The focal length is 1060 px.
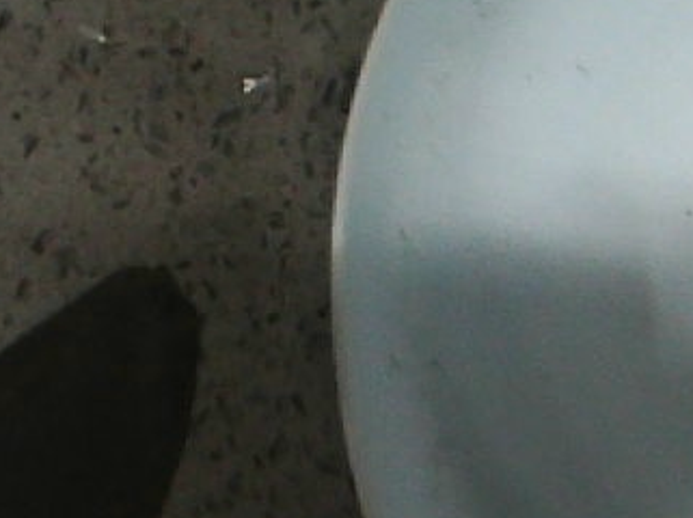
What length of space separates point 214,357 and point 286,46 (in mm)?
46

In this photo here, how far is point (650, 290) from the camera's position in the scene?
15.9 centimetres

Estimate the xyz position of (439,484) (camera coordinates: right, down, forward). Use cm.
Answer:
(1.2, 2.9, 14.5)

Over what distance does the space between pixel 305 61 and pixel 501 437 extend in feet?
0.203

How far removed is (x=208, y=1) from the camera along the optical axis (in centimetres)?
16.0

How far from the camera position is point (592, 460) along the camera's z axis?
157 mm

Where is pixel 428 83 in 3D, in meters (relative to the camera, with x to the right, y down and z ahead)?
(0.011, -0.024, 0.145)

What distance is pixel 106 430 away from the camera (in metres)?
0.105

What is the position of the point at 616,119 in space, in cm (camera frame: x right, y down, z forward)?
(4.1, -2.1, 15.7)

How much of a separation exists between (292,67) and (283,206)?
0.069ft

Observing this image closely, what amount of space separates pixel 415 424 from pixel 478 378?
12 millimetres

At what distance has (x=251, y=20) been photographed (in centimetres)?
16.0

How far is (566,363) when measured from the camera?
157 millimetres

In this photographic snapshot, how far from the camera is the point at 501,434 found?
151 mm

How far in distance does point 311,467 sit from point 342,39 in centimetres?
6.2

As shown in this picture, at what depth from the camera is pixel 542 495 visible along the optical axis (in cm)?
15.2

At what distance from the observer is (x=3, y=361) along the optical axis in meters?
0.098

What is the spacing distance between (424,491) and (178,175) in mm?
56
